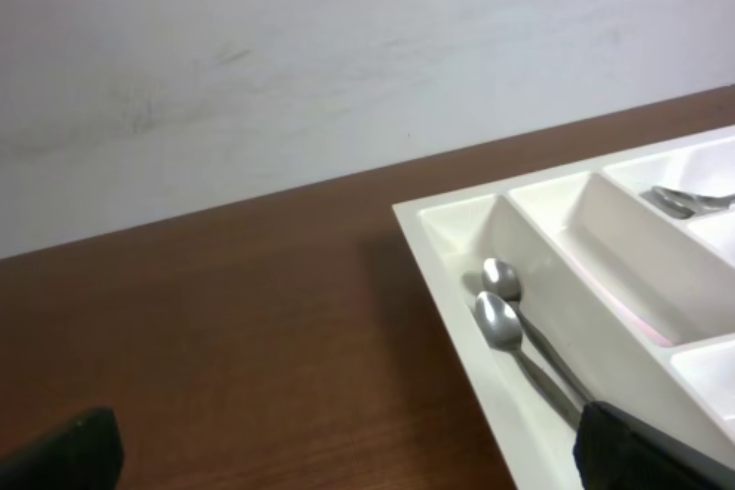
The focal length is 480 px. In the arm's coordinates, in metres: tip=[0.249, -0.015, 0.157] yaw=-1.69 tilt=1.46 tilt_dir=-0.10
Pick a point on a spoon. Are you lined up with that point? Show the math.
Spoon: at (496, 318)
Where the gripper would land if lowered vertically: below the image
Gap right in the image ≈ 0.071 m
Gap up in the image ≈ 0.190 m
Image right, in the arm's axes = (cos(yaw), sin(yaw)) = (cos(-1.69), sin(-1.69)) = (-0.119, -0.993)
Image up, in the arm's axes = (-sin(yaw), cos(yaw)) = (0.993, -0.119)
Move = gap right × image right + gap up × image up = 0.071 × (-0.119, -0.993) + 0.190 × (0.993, -0.119) = (0.180, -0.093) m
New position = tip + move = (0.249, -0.015) + (0.180, -0.093) = (0.429, -0.108) m
Length of the move = √(0.180² + (-0.093)²) = 0.203 m
Lined up (within 0.02 m)? 0.203 ≥ 0.02, so no
